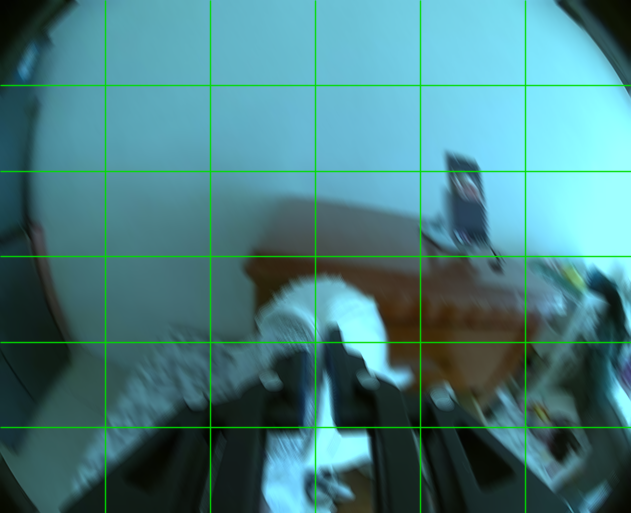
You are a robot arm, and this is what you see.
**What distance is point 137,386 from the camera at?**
49.2 cm

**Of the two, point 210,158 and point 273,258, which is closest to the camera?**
point 273,258

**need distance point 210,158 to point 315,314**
59.0 cm

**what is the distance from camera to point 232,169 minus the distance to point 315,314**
43.5 cm

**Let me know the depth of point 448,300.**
24.6 cm

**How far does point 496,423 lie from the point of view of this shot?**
49.1 cm

